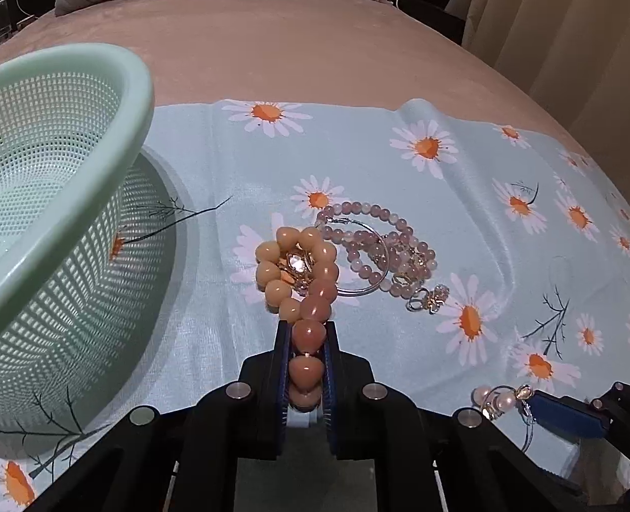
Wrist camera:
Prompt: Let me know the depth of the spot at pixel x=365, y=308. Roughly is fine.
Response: Approximately 15 centimetres.

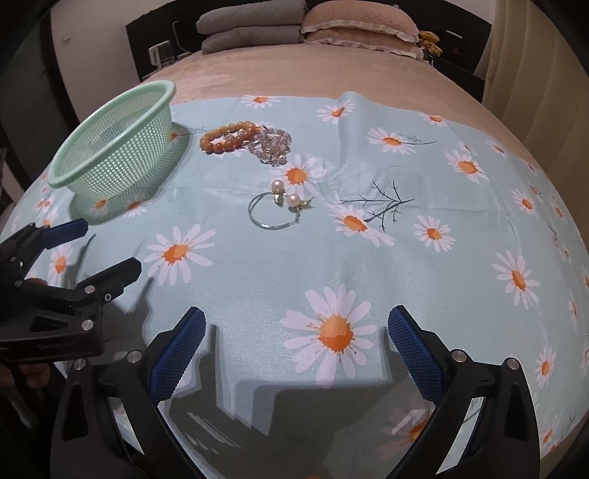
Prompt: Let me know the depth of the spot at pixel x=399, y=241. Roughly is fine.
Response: Approximately 17 centimetres.

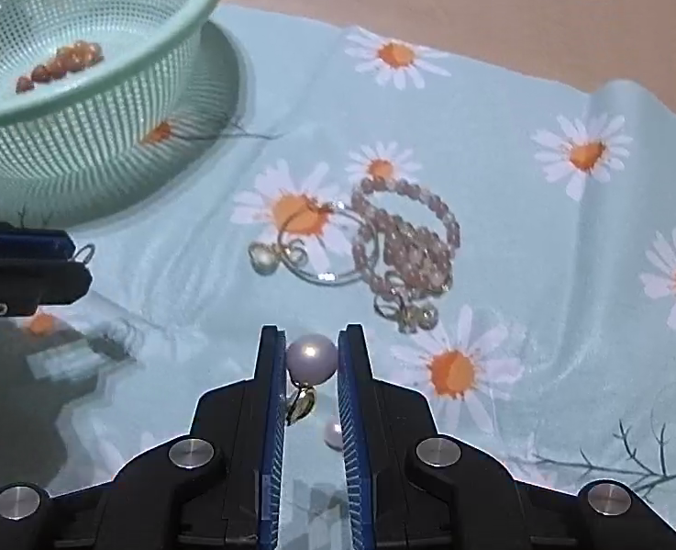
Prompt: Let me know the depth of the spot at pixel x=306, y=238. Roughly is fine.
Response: Approximately 26 centimetres.

